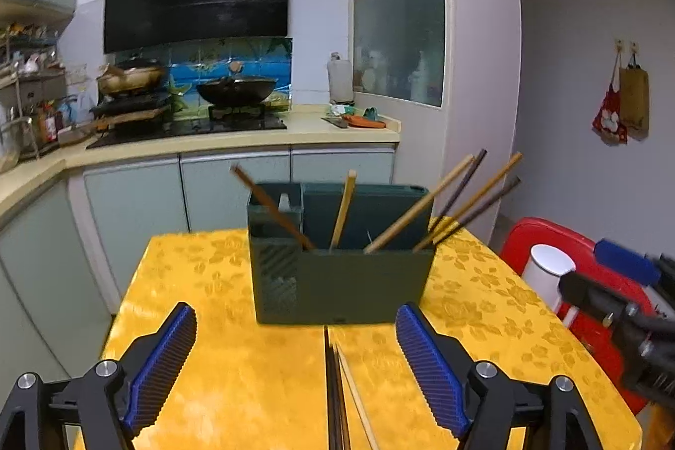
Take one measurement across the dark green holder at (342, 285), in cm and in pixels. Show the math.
Physical size ≈ 20.3 cm
Edges: (250, 253), (434, 253)
Size in the image = 434 - 250 = 184 px
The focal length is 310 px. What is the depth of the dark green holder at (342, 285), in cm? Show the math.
Distance = focal length · physical size / size in the image = 310 · 20.3 / 184 = 34.2 cm
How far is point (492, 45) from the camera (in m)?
0.643
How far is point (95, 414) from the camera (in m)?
0.053
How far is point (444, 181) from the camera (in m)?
0.262
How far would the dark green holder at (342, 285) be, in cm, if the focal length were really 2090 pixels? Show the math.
Distance = focal length · physical size / size in the image = 2090 · 20.3 / 184 = 230.6 cm
